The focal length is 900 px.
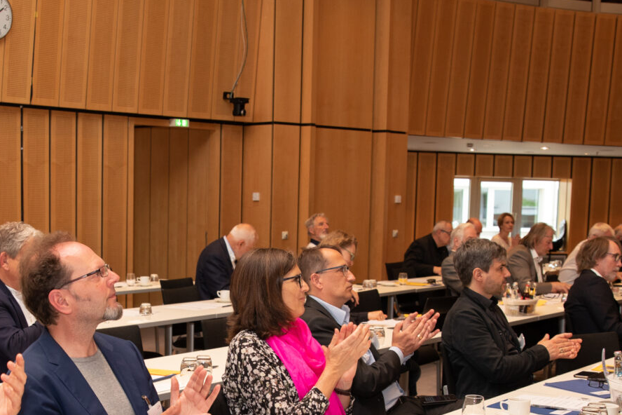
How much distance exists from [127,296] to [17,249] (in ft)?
18.0

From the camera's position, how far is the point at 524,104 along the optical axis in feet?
51.0

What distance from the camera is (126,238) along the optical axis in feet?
34.9

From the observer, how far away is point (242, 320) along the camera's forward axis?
351 cm

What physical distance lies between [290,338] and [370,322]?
10.2ft

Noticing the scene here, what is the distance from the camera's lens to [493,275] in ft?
15.8

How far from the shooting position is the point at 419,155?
1568 cm

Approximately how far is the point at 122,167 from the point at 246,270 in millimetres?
7380

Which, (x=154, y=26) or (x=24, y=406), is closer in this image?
(x=24, y=406)

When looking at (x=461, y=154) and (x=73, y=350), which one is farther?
(x=461, y=154)

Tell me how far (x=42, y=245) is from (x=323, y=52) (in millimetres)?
9835

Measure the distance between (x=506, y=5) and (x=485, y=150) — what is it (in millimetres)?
2657

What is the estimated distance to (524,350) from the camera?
16.9ft

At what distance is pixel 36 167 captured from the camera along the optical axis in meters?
9.71

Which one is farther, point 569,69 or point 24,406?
point 569,69

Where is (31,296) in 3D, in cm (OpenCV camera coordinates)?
(-93, 29, 291)

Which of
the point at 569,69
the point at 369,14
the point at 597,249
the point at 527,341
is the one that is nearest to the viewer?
the point at 597,249

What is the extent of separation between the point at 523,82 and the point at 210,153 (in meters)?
6.24

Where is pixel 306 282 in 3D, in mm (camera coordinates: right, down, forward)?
(-25, 371, 4435)

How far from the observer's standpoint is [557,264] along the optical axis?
12.7m

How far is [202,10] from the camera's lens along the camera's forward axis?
36.6 ft

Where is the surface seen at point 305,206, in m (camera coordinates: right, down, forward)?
(-0.09, -0.01, 12.09)

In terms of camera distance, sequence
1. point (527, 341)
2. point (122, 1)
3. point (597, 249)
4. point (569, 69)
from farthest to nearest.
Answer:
point (569, 69) → point (122, 1) → point (527, 341) → point (597, 249)
